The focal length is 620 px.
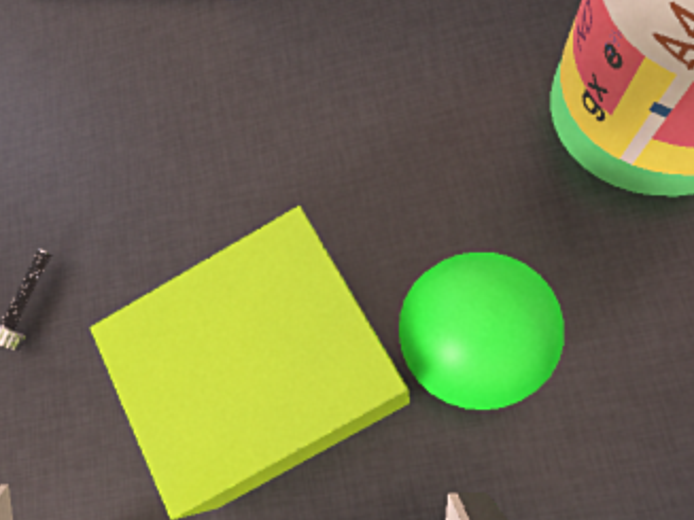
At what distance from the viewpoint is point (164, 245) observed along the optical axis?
0.707 feet

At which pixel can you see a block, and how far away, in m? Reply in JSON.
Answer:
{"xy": [247, 366], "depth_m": 0.158}

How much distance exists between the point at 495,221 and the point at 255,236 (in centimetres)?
8.1

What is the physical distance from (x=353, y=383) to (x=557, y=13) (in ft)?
0.496

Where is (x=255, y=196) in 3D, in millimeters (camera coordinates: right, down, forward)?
(-32, -22, 217)

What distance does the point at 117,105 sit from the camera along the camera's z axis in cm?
23.6

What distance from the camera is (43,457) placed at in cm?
19.6

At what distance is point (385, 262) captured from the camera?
8.07 inches

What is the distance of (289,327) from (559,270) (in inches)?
3.52

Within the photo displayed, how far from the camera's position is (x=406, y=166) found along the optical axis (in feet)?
0.704

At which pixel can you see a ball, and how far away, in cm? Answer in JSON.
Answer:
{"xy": [480, 330], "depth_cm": 15.3}

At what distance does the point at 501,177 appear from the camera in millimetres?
210

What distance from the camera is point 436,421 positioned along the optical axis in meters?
0.188

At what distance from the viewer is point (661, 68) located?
0.505ft

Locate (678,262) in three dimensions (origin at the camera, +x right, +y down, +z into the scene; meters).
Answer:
(0.097, 0.001, 0.196)

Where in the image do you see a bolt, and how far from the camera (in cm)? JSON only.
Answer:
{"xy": [18, 308], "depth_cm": 20.5}
